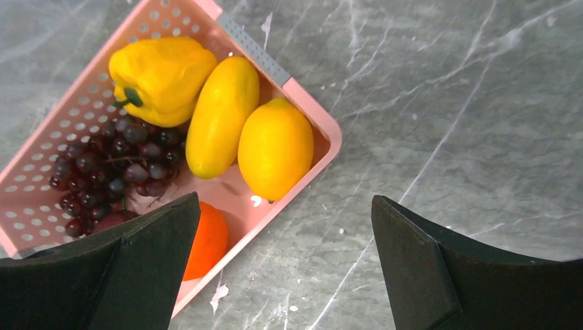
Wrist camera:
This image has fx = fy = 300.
Operator: Which vertical line of a 3x3 composition grid lies closer to the pink basket at (x=195, y=18): left or right?
Robot: left
Operator: If the camera pans right, will the pink basket at (x=195, y=18) drift toward the middle of the frame?
Robot: no
